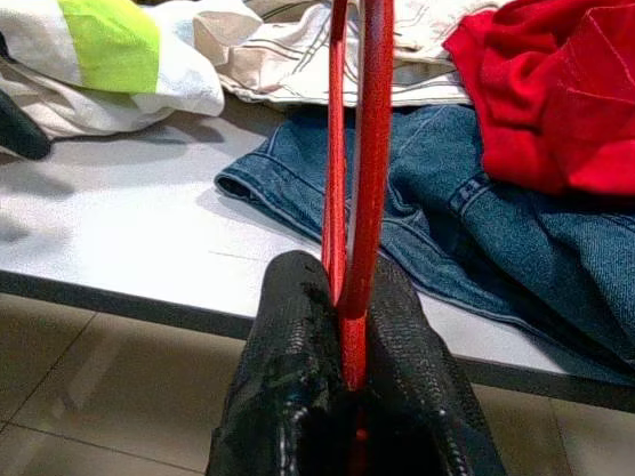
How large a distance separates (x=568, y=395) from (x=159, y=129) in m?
0.313

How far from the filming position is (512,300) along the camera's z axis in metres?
0.218

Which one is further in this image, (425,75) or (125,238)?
(425,75)

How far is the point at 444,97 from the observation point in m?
0.289

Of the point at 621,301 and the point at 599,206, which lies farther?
the point at 599,206

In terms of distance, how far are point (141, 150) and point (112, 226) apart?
0.305 ft

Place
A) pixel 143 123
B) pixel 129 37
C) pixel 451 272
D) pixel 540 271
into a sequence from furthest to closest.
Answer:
pixel 143 123
pixel 129 37
pixel 451 272
pixel 540 271

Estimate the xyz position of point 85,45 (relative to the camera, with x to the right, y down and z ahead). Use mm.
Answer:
(-144, -119, 276)

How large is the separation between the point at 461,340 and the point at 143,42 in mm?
253

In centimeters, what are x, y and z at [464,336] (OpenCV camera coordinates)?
(6.4, 4.3, 20.4)

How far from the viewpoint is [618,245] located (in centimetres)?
17.3

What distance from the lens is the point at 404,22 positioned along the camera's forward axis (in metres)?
0.393

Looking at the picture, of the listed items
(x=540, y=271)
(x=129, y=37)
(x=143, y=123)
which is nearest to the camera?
(x=540, y=271)

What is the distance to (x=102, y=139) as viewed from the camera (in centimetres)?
32.6

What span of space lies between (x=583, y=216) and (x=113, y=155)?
28.0cm

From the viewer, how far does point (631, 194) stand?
18.5 cm

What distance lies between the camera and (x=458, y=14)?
1.275 ft

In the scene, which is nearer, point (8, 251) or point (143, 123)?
point (8, 251)

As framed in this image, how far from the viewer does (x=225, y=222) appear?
0.856 ft

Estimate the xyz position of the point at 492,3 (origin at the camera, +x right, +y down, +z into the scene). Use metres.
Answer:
(0.150, -0.201, 0.398)

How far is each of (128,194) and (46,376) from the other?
0.914m

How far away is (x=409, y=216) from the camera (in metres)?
0.250
